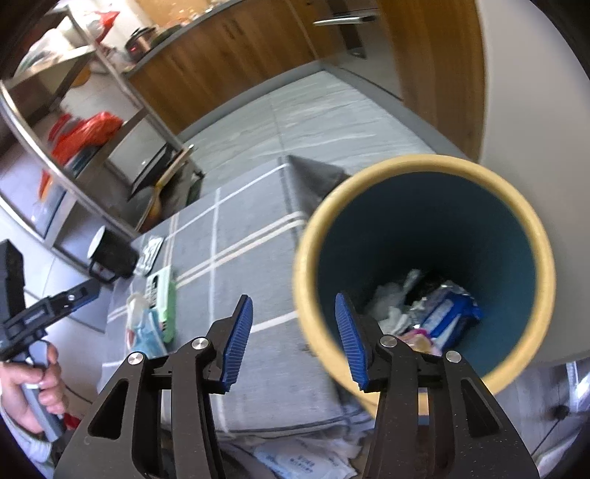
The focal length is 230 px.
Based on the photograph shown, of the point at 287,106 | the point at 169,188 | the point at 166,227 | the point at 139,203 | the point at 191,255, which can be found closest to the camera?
the point at 191,255

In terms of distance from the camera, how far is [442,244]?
283 millimetres

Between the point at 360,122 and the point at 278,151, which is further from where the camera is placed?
the point at 278,151

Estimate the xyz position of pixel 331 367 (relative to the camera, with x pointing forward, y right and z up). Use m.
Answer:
(0.153, 0.027, -0.094)

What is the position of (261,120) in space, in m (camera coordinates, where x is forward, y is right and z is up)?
(1.103, -0.184, 0.674)

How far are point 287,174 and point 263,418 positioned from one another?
1.095ft

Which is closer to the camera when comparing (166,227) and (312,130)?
(166,227)

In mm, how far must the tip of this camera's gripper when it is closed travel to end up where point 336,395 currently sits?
110

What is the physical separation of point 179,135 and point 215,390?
1904 millimetres

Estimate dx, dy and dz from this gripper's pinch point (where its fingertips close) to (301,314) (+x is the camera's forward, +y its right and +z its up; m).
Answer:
(0.058, 0.004, -0.024)

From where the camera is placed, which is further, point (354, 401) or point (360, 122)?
point (360, 122)

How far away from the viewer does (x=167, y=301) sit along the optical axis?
0.298m

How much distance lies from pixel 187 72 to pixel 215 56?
222 mm

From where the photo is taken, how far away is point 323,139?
0.774 m

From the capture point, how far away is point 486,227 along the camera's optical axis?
0.654 feet

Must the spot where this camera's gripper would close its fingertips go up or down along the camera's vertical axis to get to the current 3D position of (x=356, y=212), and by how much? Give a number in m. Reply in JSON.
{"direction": "up", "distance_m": 0.073}

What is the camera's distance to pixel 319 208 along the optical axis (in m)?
0.239

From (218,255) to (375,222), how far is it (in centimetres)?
22.6

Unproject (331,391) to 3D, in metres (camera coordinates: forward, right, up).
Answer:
(0.169, 0.032, -0.132)

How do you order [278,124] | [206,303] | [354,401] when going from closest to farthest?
1. [354,401]
2. [206,303]
3. [278,124]

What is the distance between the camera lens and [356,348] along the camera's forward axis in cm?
7.7

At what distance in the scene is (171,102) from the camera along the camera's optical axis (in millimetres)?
1243

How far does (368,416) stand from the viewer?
0.157 meters

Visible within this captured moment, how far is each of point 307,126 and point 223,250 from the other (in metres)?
0.759

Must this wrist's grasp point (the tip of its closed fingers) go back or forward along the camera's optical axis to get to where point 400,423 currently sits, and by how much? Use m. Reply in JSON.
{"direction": "back", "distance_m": 0.089}

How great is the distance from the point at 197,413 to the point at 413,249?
13.39 inches

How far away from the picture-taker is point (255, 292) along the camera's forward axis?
260mm
